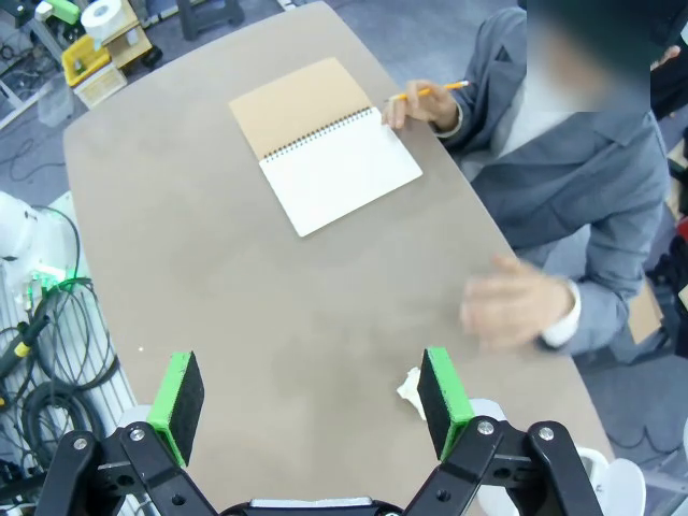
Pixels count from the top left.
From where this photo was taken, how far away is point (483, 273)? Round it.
54 cm, roughly.
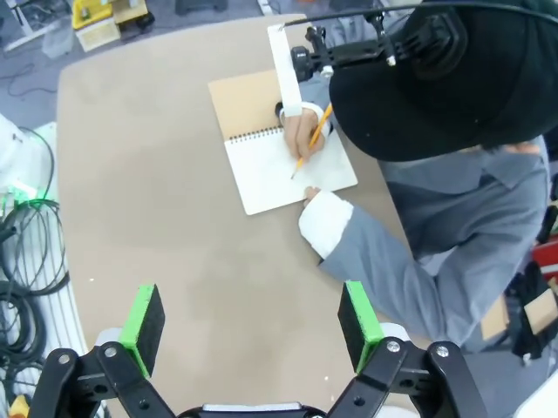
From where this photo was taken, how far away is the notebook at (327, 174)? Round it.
56 cm, roughly.
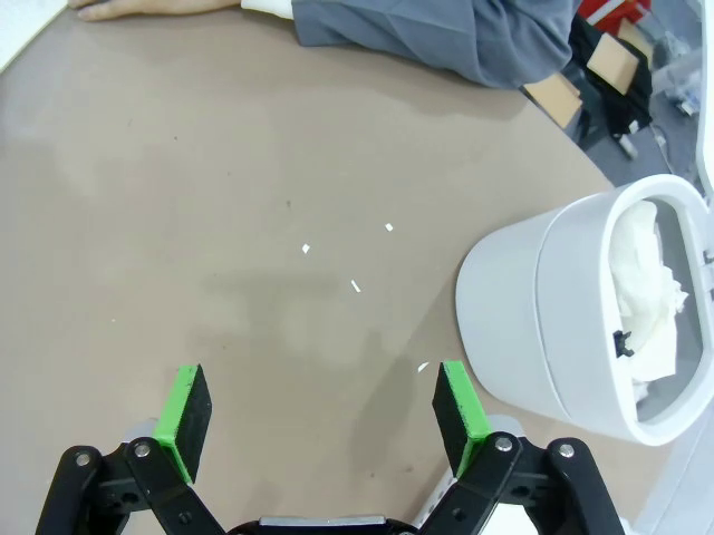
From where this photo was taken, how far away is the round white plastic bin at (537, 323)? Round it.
18 cm, roughly.
